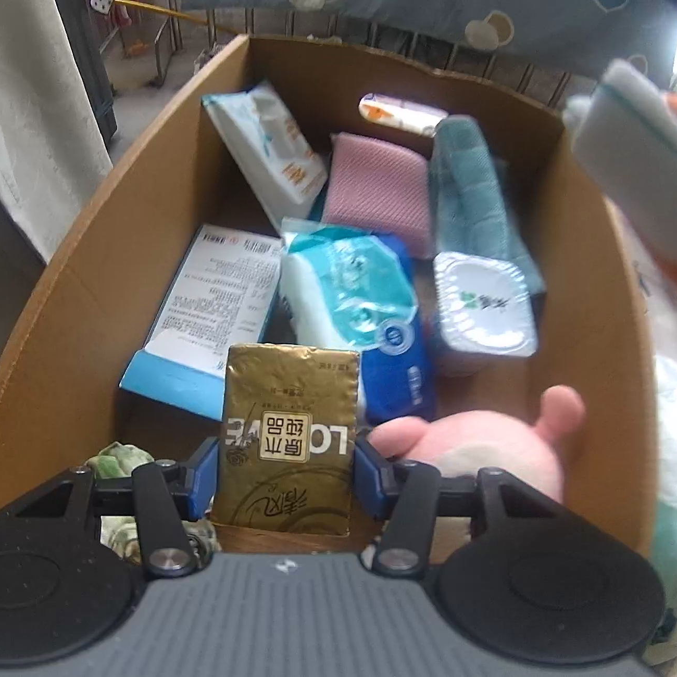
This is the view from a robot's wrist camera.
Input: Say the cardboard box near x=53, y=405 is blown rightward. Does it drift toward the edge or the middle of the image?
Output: the middle
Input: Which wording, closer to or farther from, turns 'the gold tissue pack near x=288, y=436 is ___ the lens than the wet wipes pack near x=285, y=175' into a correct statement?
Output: closer to
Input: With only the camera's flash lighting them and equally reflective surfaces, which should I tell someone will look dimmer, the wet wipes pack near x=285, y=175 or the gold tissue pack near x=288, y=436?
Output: the wet wipes pack
